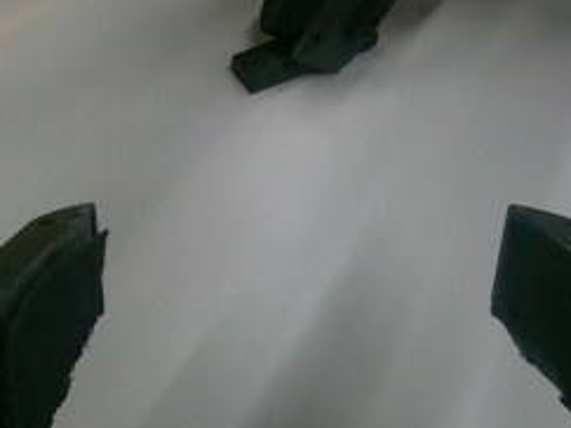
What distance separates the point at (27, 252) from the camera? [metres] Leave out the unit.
0.077

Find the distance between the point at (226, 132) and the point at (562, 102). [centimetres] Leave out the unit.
14.3

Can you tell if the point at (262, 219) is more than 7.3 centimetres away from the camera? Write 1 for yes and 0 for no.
1

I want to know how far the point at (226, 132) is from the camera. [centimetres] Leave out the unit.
18.3

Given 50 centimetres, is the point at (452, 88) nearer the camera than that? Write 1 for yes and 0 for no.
1

